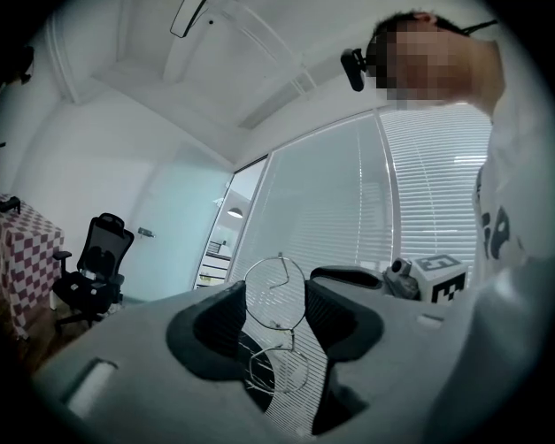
Input: I need to know if the surface at (321, 289) is closer than 10 cm to the camera.
Output: yes
Input: Tell me the depth offset from the surface at (311, 317) to the surface at (284, 241). I need it in centimetres.
Output: That's about 79.1 cm.
Input: i need the depth for the surface at (395, 246)
I need it in centimetres.
Output: Close to 44.1 cm.
Input: which one is more distant the surface at (281, 227) or the surface at (275, 156)
Output: That would be the surface at (275, 156).
Input: What's the as-the-crow-flies distance from the surface at (311, 317) to the surface at (321, 289), in centimetres?
Output: Looks like 2.6 cm.
Input: Quick one: depth of the surface at (241, 265), in centimetres?
Output: Roughly 109.2 cm.
Input: What distance is there between the surface at (281, 227) and the surface at (275, 156), in centimetres?
Output: I'd say 92.0 cm.
